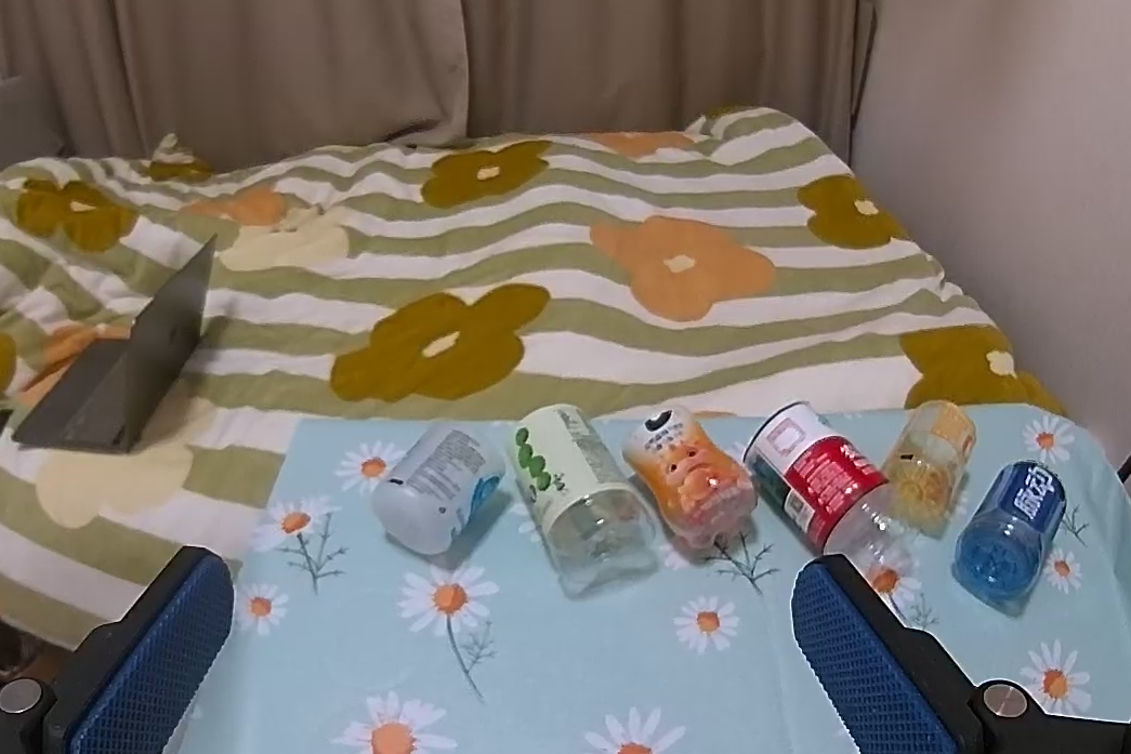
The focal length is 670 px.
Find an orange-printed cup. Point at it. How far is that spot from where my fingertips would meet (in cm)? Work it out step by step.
Where the fingertips would meet: pixel (514, 538), depth ≈ 13.1 cm
Orange-printed cup: pixel (692, 477), depth ≈ 39.9 cm
Forward = object depth - fingertip depth = 39.9 - 13.1 = 26.8 cm
Right of the fingertips ≈ 10.9 cm
Down from the fingertips ≈ 3.5 cm
Total distance = √(forward² + right² + down²) = √(26.8² + 10.9² + 3.5²) = 29.1 cm
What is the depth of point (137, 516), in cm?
71.4
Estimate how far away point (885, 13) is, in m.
1.190
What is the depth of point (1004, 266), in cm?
94.2
